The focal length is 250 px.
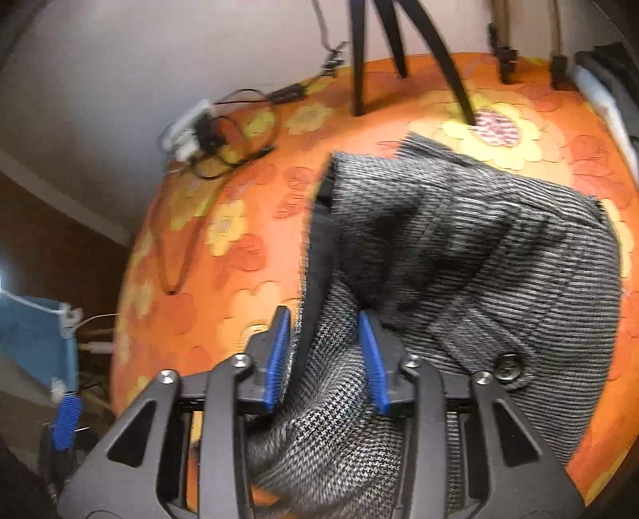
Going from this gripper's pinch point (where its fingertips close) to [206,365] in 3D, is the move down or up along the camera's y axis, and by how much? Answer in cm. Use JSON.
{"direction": "down", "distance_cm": 7.5}

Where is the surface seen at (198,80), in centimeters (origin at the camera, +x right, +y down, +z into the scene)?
(-21.6, -30.3, 31.4)

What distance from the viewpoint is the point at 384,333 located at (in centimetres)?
9.7

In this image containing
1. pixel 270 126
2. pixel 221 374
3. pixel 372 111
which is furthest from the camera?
pixel 270 126

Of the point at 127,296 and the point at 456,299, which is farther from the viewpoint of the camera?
the point at 127,296

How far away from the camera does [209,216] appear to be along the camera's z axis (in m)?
0.286

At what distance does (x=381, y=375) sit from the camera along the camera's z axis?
7.2 centimetres

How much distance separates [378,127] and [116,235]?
166.6cm

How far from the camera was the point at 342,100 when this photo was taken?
26.1 cm

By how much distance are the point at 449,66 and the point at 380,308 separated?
20.0 centimetres

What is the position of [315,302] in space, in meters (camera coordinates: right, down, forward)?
(-0.003, 0.024, 0.119)

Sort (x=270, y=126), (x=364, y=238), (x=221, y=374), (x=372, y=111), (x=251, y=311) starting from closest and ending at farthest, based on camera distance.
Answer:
(x=221, y=374)
(x=364, y=238)
(x=251, y=311)
(x=372, y=111)
(x=270, y=126)

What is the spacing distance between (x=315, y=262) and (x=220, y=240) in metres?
0.177

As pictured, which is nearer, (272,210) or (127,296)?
(272,210)

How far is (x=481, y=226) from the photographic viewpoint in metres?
0.093

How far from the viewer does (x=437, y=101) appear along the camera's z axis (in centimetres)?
20.2

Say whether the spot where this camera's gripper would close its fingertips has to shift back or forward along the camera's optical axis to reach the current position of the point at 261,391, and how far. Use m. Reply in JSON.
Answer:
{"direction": "back", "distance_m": 0.064}

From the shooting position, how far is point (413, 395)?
0.062 meters

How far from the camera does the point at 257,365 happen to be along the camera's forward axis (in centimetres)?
7.6

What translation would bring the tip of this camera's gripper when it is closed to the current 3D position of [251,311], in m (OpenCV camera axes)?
(-0.061, 0.015, 0.074)

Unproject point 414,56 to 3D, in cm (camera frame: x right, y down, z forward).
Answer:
(13.3, -27.7, 24.6)

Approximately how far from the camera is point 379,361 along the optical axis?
79 millimetres

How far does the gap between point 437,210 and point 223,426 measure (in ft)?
0.361

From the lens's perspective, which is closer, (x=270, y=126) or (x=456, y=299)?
(x=456, y=299)

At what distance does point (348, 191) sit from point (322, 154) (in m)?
0.152

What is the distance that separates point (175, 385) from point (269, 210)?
19.6 centimetres

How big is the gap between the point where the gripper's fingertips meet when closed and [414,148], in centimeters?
11.9
